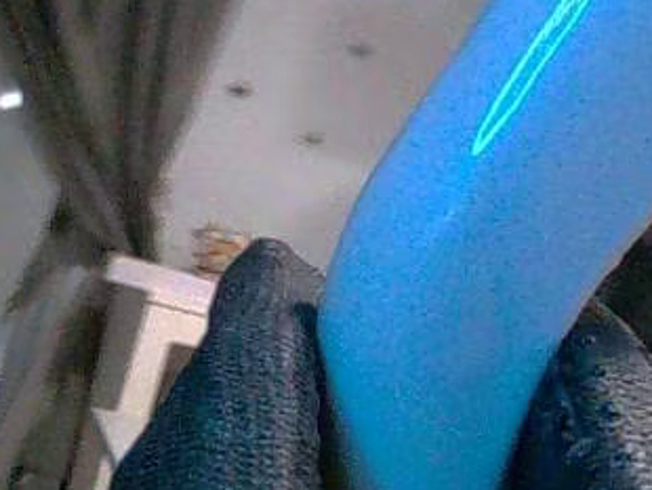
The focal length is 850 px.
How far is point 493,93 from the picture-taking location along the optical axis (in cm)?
6.9

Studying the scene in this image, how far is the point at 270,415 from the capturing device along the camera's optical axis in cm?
6.3

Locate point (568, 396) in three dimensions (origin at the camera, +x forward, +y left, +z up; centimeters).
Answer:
(6.9, -1.9, -1.2)

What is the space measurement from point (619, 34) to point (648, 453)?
3.2 cm

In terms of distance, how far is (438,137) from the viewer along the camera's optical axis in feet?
0.235

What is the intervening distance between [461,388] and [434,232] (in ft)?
0.043

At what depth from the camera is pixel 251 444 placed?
61 millimetres

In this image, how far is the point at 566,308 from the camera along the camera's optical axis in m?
0.071

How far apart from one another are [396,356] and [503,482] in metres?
0.015

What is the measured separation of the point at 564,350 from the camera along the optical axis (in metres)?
0.073

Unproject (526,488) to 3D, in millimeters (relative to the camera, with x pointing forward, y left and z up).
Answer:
(70, -16, -20)

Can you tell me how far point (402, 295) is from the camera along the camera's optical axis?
7.1cm

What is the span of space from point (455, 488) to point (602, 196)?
2.8 cm

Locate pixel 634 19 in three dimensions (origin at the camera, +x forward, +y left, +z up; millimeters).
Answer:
(66, -24, 18)

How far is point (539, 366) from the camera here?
7.2 centimetres

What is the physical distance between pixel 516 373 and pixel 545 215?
0.013m

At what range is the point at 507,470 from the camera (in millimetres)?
74

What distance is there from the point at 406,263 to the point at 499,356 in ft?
0.035
